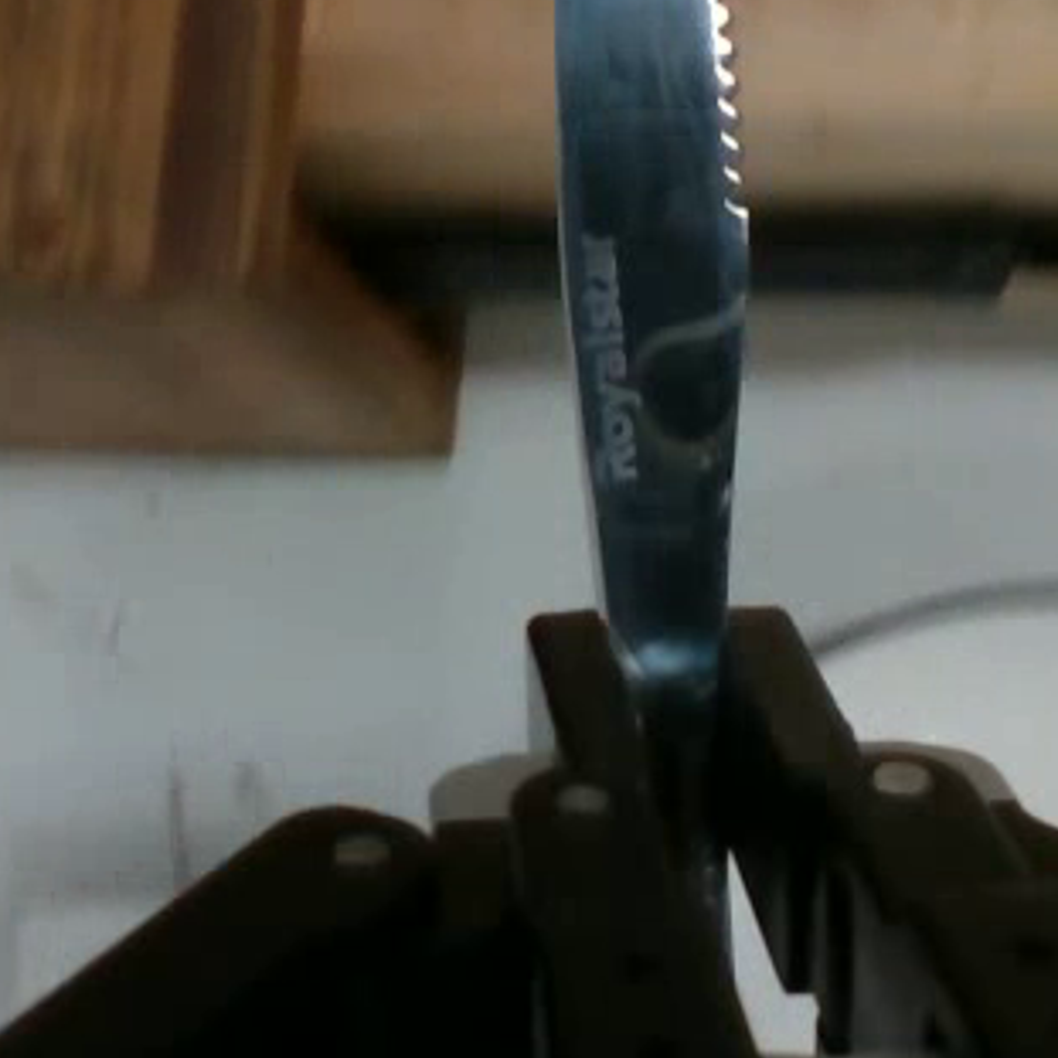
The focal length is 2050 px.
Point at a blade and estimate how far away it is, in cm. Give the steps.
Pixel: (644, 28)
Endpoints: (563, 195), (736, 186)
Span in the image = sqrt((736 - 563)^2 + (195 - 186)^2) = 173 px
Real span: about 1.5 cm
Distance = focal length * real span / span in the image = 2050 * 1.5 / 173 = 17.8 cm
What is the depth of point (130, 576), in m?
0.443
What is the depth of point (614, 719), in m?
0.163
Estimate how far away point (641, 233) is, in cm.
17.7
